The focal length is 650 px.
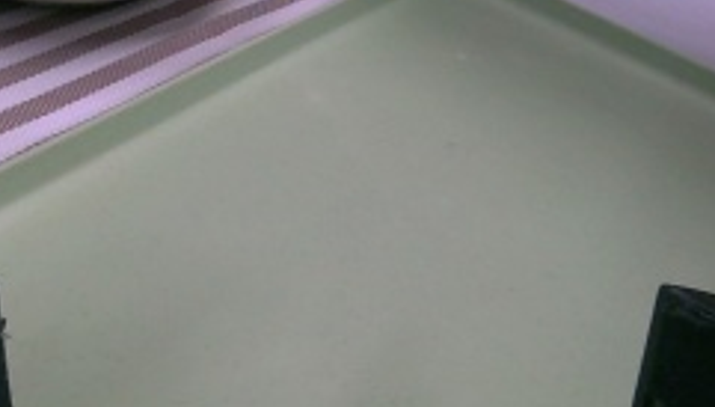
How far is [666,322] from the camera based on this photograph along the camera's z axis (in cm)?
8.9

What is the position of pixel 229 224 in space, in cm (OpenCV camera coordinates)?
(-4.3, 0.7, 21.4)

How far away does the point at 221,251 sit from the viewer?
205mm

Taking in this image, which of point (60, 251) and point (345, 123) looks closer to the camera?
point (60, 251)

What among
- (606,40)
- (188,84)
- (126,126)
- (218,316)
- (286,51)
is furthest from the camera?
(606,40)

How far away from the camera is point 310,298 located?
201 mm

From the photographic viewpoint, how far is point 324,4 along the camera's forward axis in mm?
352

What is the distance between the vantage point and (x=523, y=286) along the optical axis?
0.764 ft

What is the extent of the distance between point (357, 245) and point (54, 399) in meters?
0.111

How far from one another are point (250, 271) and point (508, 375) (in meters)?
0.086

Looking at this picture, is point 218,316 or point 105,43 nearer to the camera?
point 218,316

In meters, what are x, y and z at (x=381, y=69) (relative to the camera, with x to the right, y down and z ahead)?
(0.010, -0.062, 0.313)

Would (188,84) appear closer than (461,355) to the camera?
No

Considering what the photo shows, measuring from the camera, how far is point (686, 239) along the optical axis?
0.281 metres

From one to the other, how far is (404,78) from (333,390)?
0.176 m

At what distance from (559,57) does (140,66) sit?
224 mm

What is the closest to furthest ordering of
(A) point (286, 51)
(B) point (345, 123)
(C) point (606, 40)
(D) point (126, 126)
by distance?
(D) point (126, 126) < (B) point (345, 123) < (A) point (286, 51) < (C) point (606, 40)

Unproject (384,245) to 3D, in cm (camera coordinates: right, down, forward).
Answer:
(0.8, 1.5, 22.8)

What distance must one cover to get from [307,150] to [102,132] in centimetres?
7.8

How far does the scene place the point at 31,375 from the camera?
154 mm

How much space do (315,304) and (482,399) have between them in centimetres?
5.7

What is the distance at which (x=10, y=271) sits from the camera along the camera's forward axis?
17.5 centimetres

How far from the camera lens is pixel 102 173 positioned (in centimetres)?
21.4
